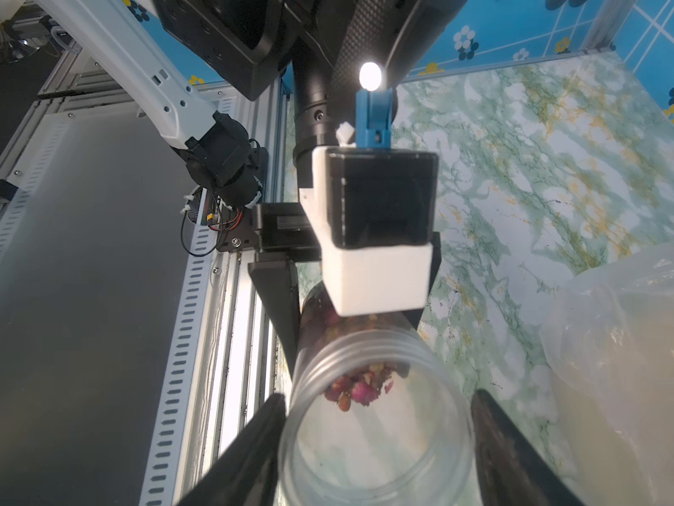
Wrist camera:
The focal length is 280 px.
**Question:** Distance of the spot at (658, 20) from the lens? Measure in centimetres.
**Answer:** 43.6

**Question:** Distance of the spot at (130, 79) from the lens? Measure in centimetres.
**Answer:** 31.9

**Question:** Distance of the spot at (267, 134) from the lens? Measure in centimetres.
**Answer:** 57.0

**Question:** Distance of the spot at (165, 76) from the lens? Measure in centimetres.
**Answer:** 33.8

